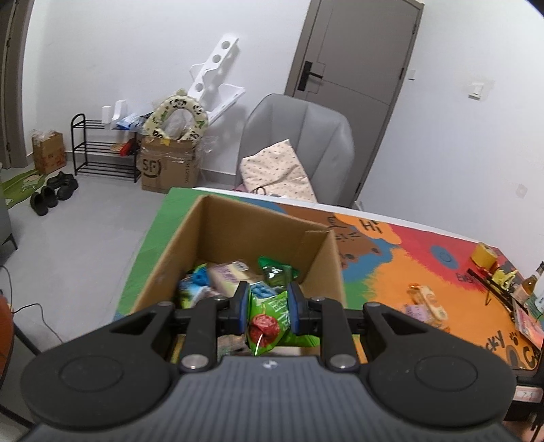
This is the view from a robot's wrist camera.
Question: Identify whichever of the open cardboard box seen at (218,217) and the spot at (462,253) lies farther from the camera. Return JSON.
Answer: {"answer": "spot at (462,253)"}

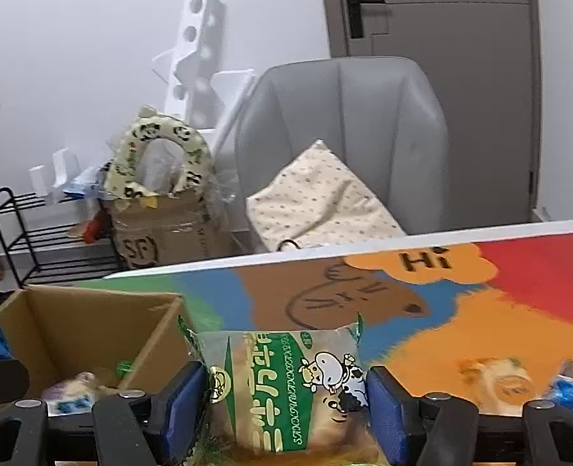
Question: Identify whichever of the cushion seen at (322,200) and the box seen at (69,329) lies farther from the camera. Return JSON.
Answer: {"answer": "cushion"}

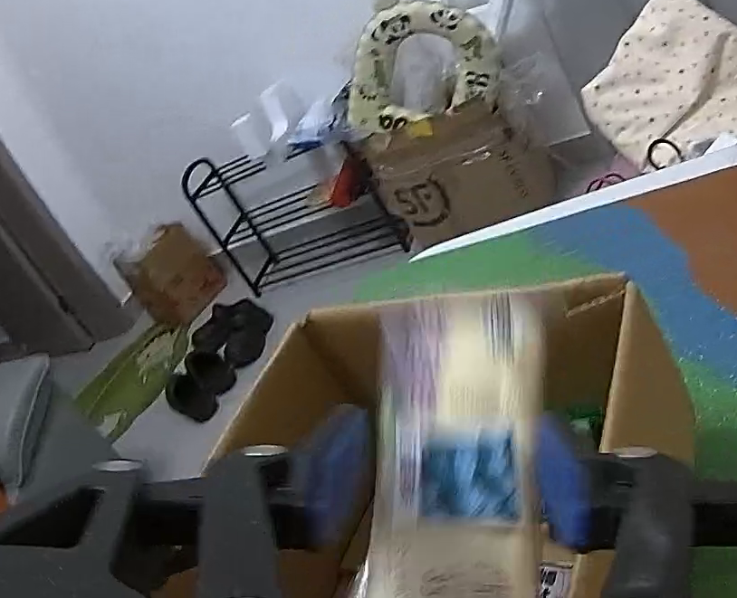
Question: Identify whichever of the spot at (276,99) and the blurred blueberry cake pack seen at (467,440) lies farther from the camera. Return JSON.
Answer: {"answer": "spot at (276,99)"}

